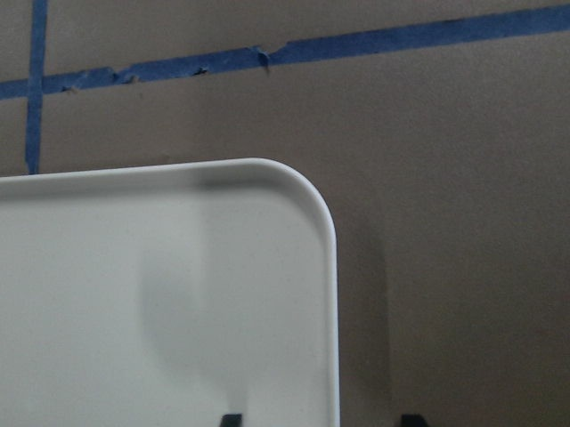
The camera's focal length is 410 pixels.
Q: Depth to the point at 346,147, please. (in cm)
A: That's 16.7 cm.
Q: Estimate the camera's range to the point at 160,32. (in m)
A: 0.198 m.
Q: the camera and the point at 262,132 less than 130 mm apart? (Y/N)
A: N
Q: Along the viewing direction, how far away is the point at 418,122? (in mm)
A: The depth is 159 mm.
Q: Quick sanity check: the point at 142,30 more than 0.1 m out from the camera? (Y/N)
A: Y
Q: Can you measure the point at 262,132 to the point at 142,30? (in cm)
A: Close to 8.5 cm.
